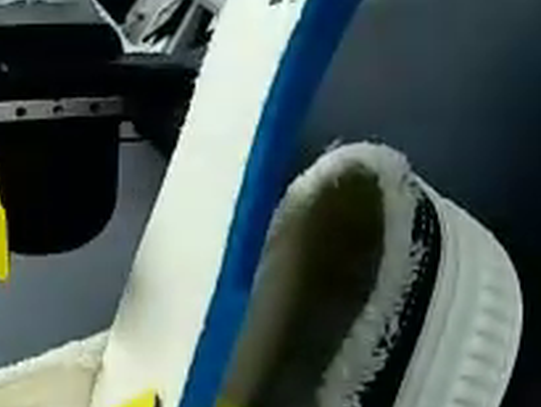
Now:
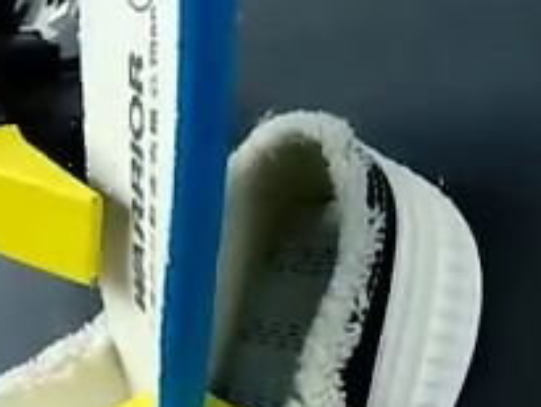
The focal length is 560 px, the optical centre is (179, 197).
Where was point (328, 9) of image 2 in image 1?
[390, 75]
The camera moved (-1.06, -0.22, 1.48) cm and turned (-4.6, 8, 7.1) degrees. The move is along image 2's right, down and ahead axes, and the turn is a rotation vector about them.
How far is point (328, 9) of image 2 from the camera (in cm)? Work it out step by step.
In image 1: (390, 75)
Lens distortion: too large to triangulate
Depth by eye ~ 21.7 cm
